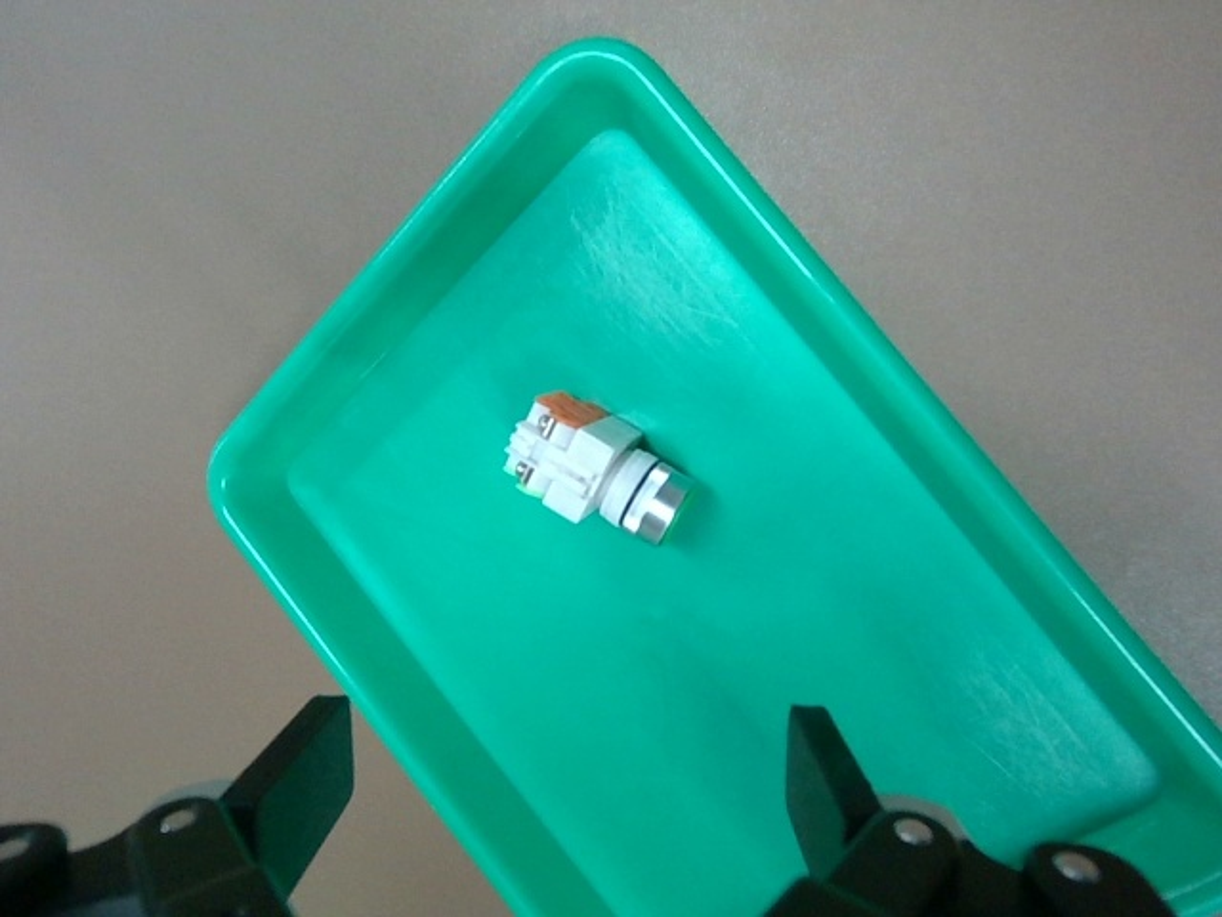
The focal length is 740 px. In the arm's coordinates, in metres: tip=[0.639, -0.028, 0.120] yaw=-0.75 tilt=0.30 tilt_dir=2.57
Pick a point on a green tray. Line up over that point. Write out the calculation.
Green tray: at (583, 688)
Going straight down, the gripper lands at: (683, 586)
Gap right in the picture ≈ -0.042 m
Gap up in the picture ≈ -0.047 m
Picture right, in the arm's axes = (cos(yaw), sin(yaw)) = (cos(-0.75), sin(-0.75)) = (0.732, -0.682)
Picture up, in the arm's axes = (-sin(yaw), cos(yaw)) = (0.682, 0.732)
Move = gap right × picture right + gap up × picture up = -0.042 × (0.732, -0.682) + (-0.047) × (0.682, 0.732) = (-0.063, -0.006) m
New position = tip + move = (0.639, -0.028) + (-0.063, -0.006) = (0.576, -0.034) m
Length of the move = √((-0.063)² + (-0.006)²) = 0.063 m
Lined up to begin with (within 0.02 m)? 0.063 ≥ 0.02, so no
